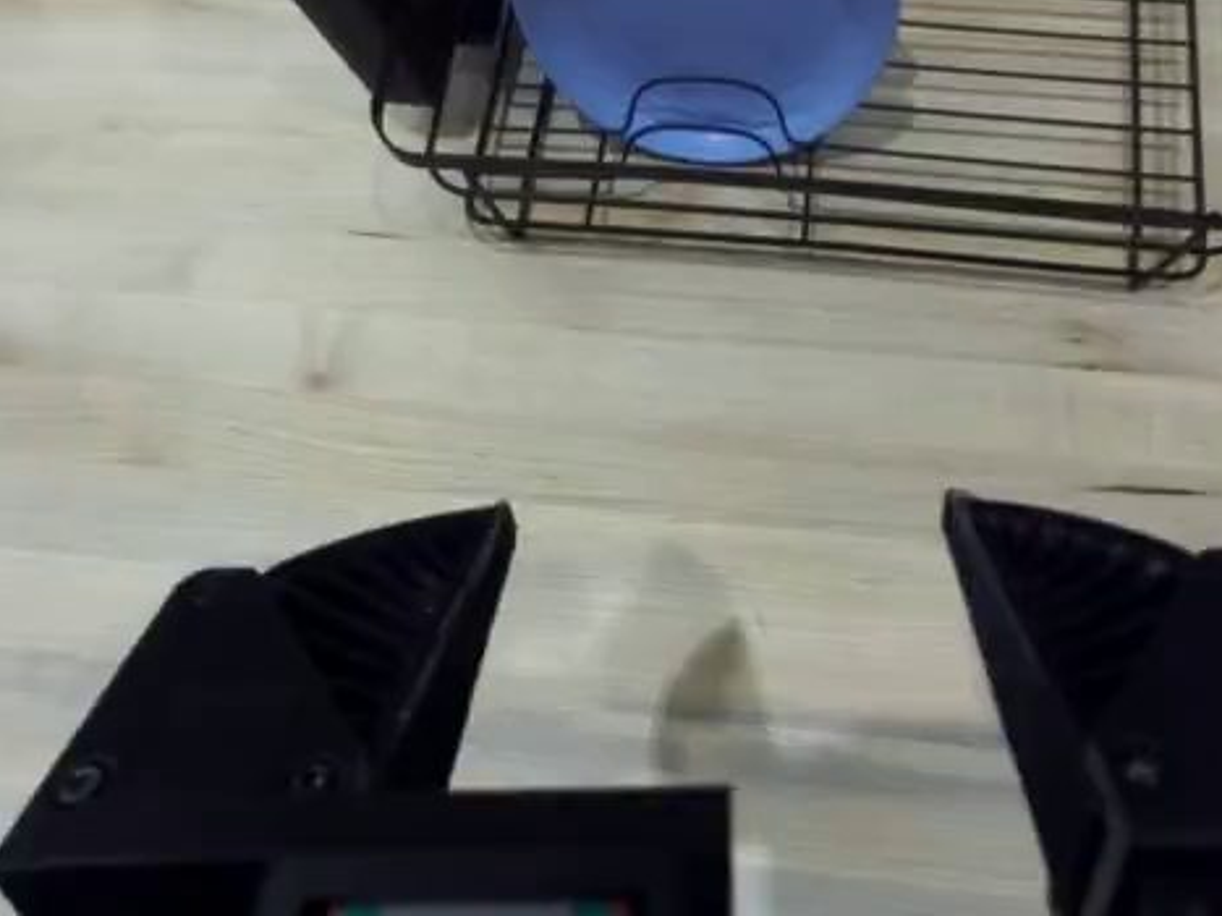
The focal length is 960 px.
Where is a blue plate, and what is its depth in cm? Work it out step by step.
Location: (671, 51)
Endpoints: (545, 69), (880, 69)
Size in the image = 880 - 545 = 335 px
Physical size ~ 16.4 cm
Distance = focal length * physical size / size in the image = 960 * 16.4 / 335 = 47.0 cm
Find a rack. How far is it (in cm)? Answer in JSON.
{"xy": [1074, 129], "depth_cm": 50.8}
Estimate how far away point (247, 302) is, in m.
0.504
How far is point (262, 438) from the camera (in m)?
0.481
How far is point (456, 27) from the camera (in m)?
0.492
